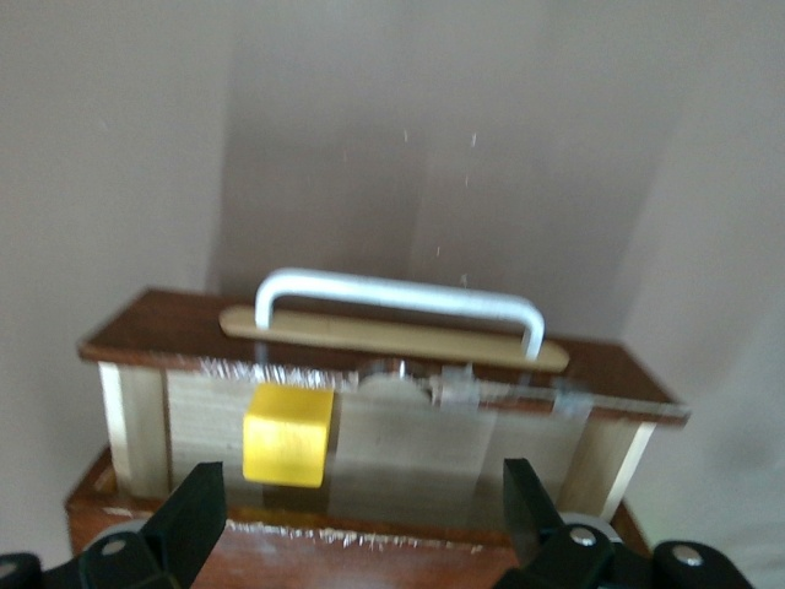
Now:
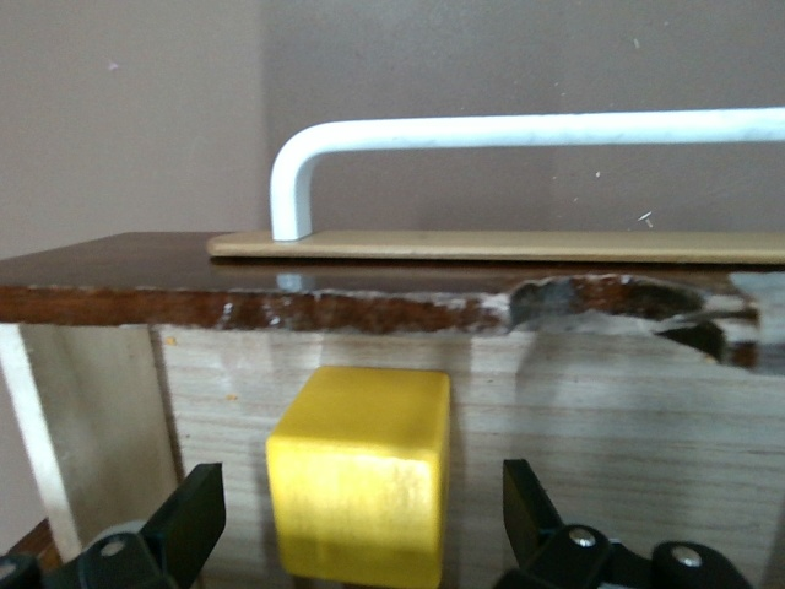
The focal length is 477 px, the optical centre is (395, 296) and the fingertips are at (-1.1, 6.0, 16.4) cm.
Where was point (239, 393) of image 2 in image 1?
[213, 385]
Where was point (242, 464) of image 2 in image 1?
[210, 421]
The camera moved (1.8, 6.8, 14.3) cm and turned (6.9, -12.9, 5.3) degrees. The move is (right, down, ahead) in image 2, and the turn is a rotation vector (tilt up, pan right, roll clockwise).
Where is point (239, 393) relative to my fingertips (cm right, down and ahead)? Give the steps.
Match in image 1: (213, 385)
Lens distortion: small
With the camera's turn undone = (213, 385) rotated by (-6.9, 12.9, -5.3) degrees = (336, 451)
Disparity in x = 336 - 239 = 97 px
Pixels from centre = 336 - 395 = -59 px
Depth = (focal length · move right - pixels from centre · move ahead) / disparity = (477 · 1.8 - (-59) · 14.3) / 97 = (858.6 - (-843.7)) / 97 = 1702.3 / 97 = 17.5 cm
Right of the camera = (x - centre x) · depth / focal length = (239 - 395) · 17.5 / 477 = -5.7 cm
Down from the camera = (y - centre y) · depth / focal length = (393 - 296) · 17.5 / 477 = 3.6 cm
From the fingertips = (right, down, depth) - fingertips = (-5.7, 3.6, 17.5) - (-1.1, 6.0, 16.4) = (-4.6, -2.4, 1.1) cm
Between the fingers? no
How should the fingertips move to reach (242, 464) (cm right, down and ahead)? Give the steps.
Match in image 1: (210, 421)
Lens distortion: small
With the camera's turn undone = (210, 421) rotated by (-6.9, 12.9, -5.3) degrees = (335, 487)
Disparity in x = 335 - 242 = 93 px
Pixels from centre = 335 - 395 = -60 px
Depth = (focal length · move right - pixels from centre · move ahead) / disparity = (477 · 1.8 - (-60) · 14.3) / 93 = (858.6 - (-858)) / 93 = 1716.6 / 93 = 18.5 cm
Right of the camera = (x - centre x) · depth / focal length = (242 - 395) · 18.5 / 477 = -5.9 cm
Down from the camera = (y - centre y) · depth / focal length = (464 - 296) · 18.5 / 477 = 6.5 cm
From the fingertips = (right, down, depth) - fingertips = (-5.9, 6.5, 18.5) - (-1.1, 6.0, 16.4) = (-4.8, 0.5, 2.1) cm
Between the fingers? no
